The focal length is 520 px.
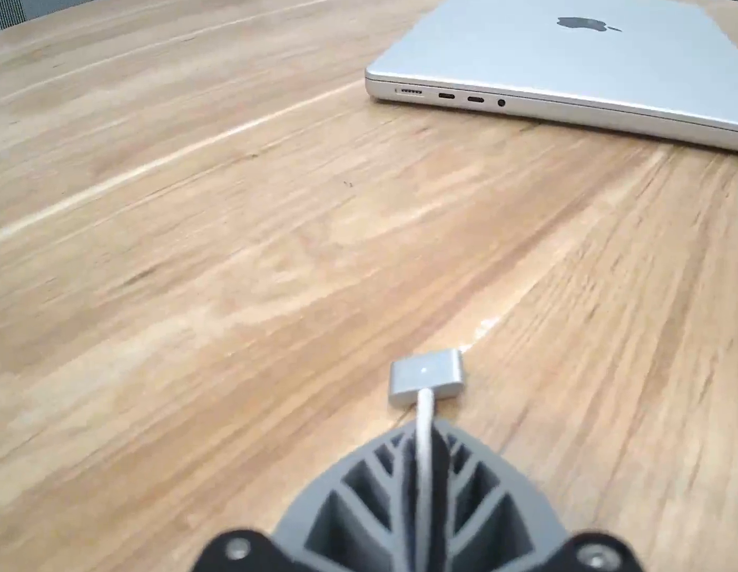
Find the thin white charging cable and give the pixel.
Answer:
[424, 452]

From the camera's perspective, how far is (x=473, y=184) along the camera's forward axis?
0.206 m

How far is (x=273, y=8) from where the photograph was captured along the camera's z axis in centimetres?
46.7

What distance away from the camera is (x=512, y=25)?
1.093 ft

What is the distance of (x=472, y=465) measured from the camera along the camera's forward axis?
3.61 inches

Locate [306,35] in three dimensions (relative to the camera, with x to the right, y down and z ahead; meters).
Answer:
(-0.050, -0.192, 0.389)

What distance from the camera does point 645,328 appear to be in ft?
0.461

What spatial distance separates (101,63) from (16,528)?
1.181ft

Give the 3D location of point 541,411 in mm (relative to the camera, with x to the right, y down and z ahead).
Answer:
(42, 31, 122)

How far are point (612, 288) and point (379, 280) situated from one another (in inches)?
2.93

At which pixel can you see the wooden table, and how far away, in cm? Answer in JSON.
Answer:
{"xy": [115, 271], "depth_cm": 17.3}

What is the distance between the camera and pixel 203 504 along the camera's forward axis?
0.357 feet

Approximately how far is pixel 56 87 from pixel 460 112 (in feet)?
0.890

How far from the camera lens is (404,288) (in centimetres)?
15.9

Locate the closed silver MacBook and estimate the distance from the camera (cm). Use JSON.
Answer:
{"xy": [587, 51], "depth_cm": 28.9}

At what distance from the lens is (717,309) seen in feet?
0.475

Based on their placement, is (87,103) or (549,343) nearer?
(549,343)

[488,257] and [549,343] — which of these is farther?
[488,257]

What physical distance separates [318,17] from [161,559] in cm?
44.0

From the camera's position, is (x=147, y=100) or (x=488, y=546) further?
(x=147, y=100)
